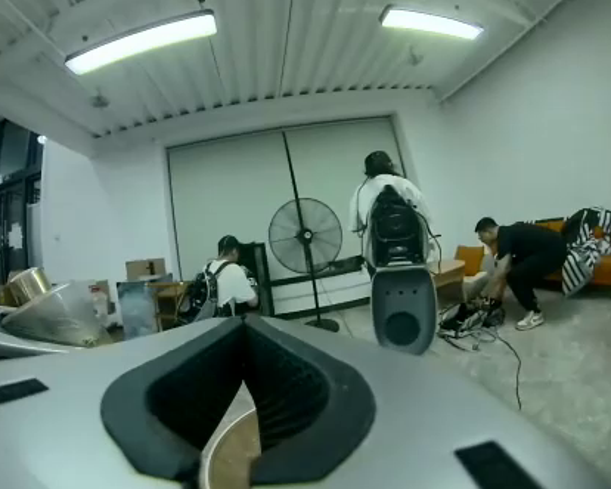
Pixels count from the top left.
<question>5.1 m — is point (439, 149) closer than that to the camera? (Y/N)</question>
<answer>Y</answer>
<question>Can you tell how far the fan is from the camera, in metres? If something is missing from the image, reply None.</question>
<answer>2.26</answer>
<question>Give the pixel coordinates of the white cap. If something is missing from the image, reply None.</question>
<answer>None</answer>
